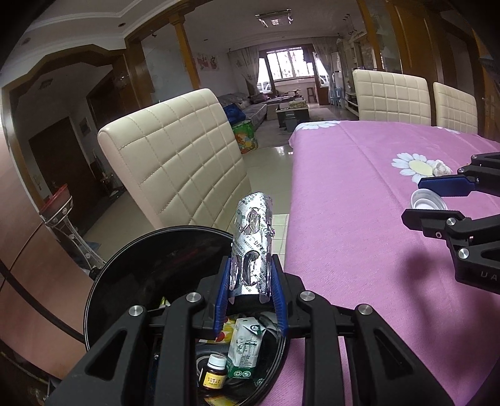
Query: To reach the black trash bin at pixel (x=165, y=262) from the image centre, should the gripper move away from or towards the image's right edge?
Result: Away from
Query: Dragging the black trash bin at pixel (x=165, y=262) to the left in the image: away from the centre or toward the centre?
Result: Away from the centre
